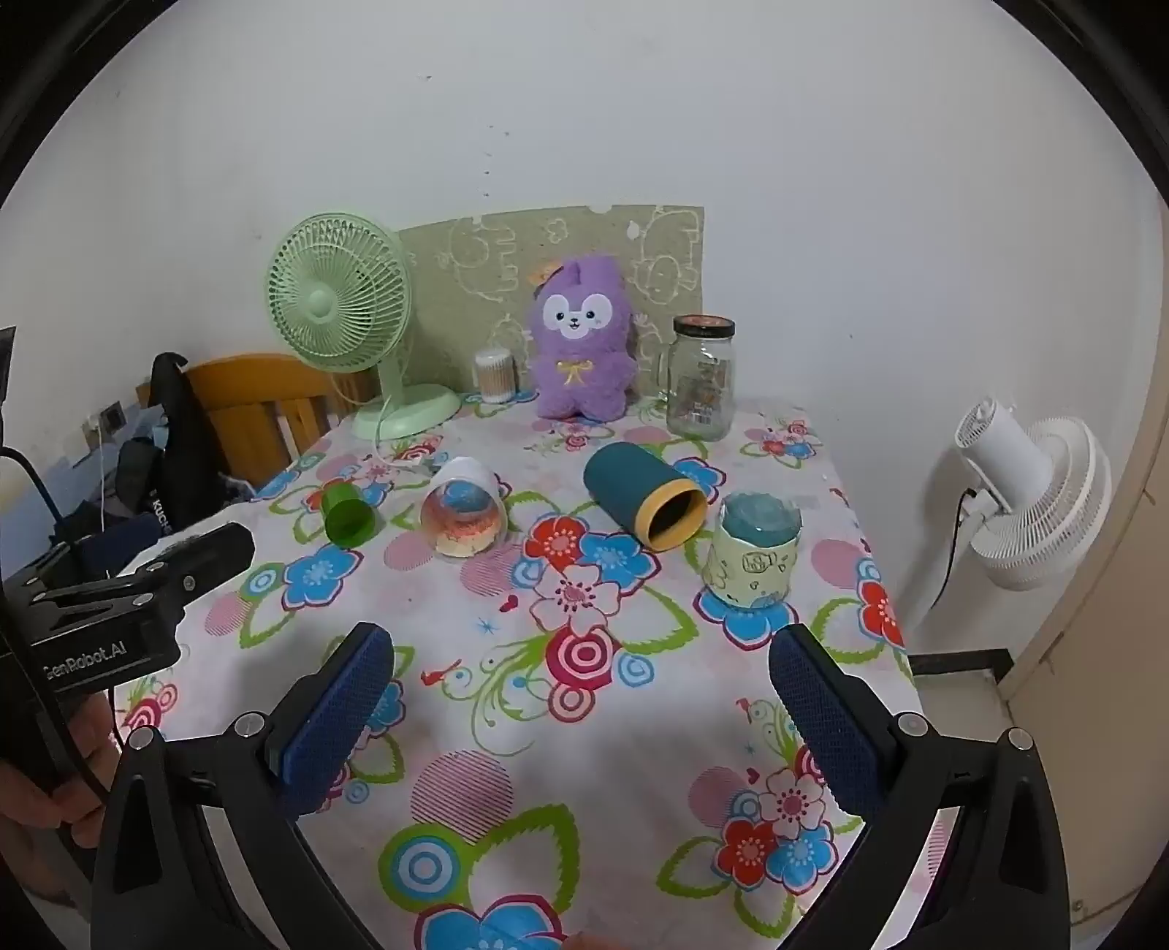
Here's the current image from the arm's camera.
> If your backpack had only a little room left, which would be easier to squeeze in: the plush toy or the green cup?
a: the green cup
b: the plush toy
a: the green cup
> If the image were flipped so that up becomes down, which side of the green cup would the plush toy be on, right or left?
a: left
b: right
b: right
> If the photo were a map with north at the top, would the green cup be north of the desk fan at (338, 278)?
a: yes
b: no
b: no
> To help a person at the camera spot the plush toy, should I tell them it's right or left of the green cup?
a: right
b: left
a: right
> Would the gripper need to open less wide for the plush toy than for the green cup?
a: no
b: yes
a: no
